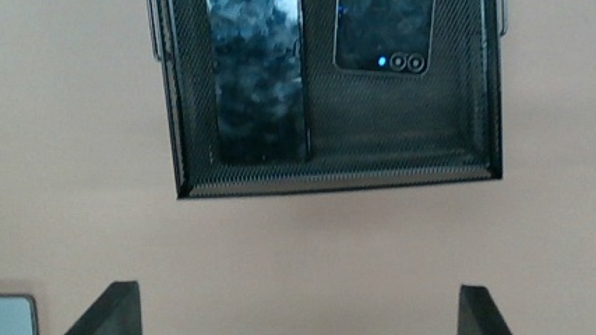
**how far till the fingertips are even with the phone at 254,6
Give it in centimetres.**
26.0

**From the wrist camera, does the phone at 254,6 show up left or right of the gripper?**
left

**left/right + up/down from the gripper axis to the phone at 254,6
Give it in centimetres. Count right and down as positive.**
[-5.1, -10.1]

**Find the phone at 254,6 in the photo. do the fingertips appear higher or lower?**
lower

